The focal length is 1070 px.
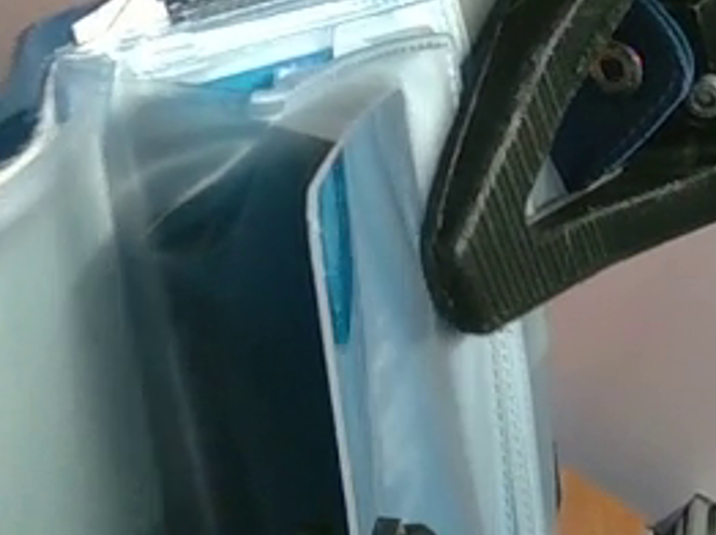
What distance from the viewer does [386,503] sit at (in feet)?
0.387

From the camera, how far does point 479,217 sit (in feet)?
0.431

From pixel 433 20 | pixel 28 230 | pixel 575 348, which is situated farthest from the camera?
pixel 575 348

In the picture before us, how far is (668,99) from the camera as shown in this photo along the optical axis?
16.2cm

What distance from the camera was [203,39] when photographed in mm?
107

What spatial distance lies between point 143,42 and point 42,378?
34 millimetres

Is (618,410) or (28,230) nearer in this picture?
(28,230)

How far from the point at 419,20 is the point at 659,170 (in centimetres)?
5.5

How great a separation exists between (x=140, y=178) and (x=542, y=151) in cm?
6.1

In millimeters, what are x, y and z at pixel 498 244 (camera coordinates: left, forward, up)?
(-18, 135, 3)

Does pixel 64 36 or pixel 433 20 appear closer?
pixel 64 36

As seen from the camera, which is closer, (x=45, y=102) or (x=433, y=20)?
(x=45, y=102)

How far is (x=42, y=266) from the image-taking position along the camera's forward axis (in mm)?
89

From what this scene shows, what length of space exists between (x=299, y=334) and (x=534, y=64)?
0.188 feet

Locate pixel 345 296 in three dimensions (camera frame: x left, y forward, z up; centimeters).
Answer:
(0.1, 10.7, -0.3)

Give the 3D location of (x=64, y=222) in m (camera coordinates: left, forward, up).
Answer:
(0.025, 0.092, 0.004)

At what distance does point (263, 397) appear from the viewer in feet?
0.336

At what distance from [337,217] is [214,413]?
0.075 feet

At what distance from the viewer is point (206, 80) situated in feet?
0.348

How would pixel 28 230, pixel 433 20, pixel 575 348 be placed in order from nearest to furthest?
pixel 28 230, pixel 433 20, pixel 575 348

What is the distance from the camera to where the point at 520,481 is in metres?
0.152

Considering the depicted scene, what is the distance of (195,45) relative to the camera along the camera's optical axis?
0.106 meters

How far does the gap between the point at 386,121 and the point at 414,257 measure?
1.7 centimetres
